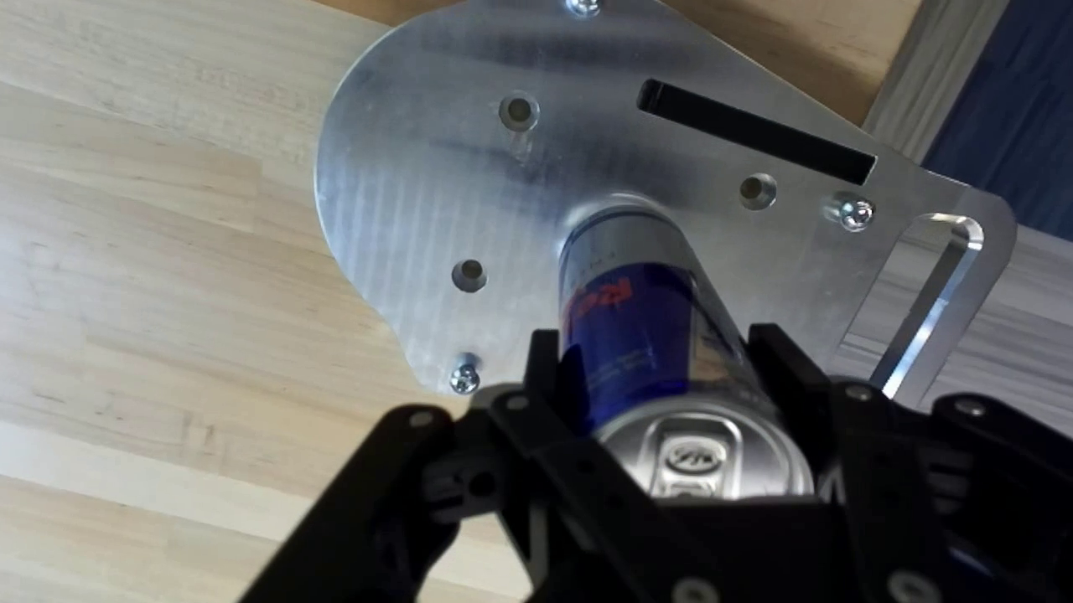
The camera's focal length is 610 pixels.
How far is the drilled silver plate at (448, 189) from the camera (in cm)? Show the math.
True span ≈ 27.9 cm
Edge pixels: (316, 190), (1007, 207)
Span in the image = √((1007 - 316)² + (207 - 190)²) = 691 px
Depth = focal length · true span / span in the image = 610 · 27.9 / 691 = 24.6 cm
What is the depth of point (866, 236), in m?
0.25
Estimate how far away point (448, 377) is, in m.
0.28
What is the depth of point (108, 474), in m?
0.32
